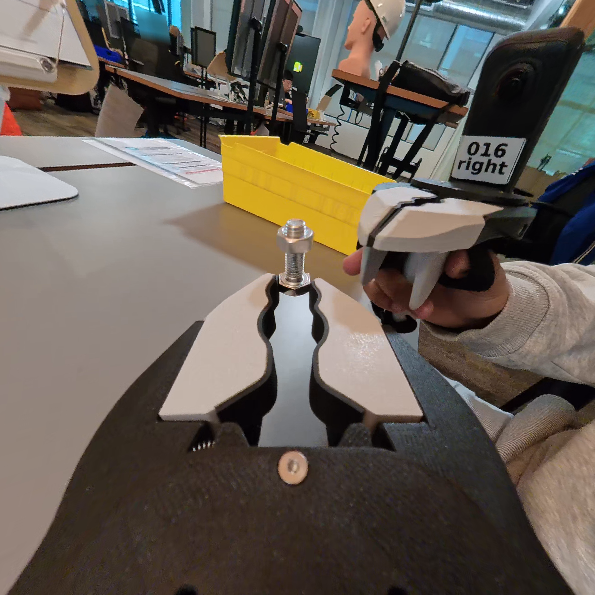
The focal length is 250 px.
How far does the camera sit from the silver nut seen at (295,240)? In millimetres, please.
114
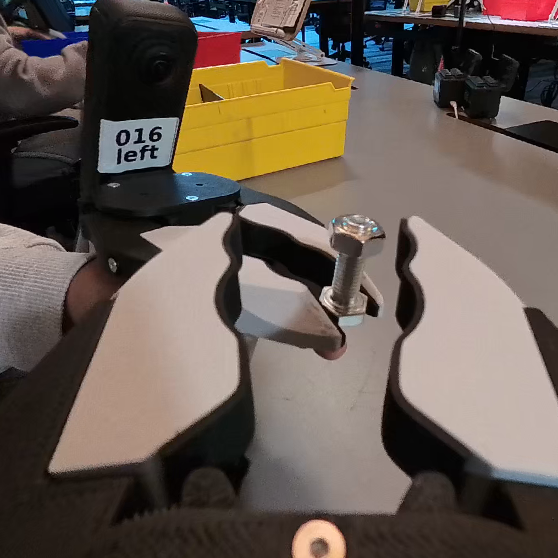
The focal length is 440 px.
How far does the camera sit from the surface at (307,140)? In millimetres, please.
551
